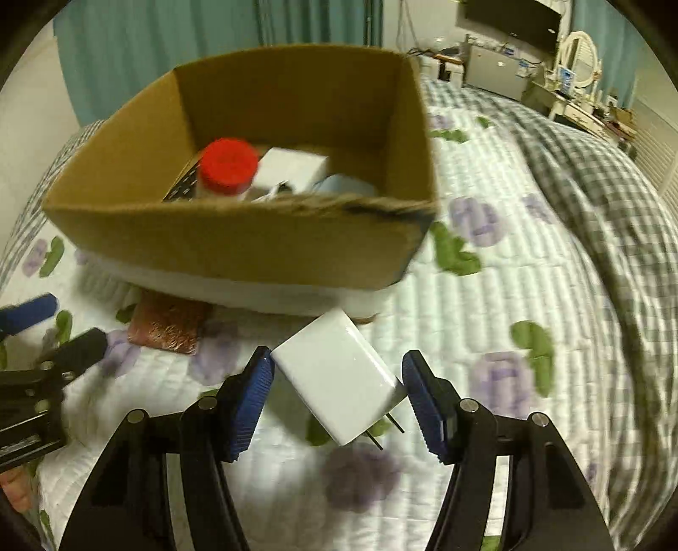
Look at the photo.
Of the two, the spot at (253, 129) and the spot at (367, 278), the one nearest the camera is the spot at (367, 278).
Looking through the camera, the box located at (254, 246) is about 9 centimetres away.
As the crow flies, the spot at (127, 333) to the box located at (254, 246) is 16 centimetres.
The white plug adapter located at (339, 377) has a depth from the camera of 10 centimetres.
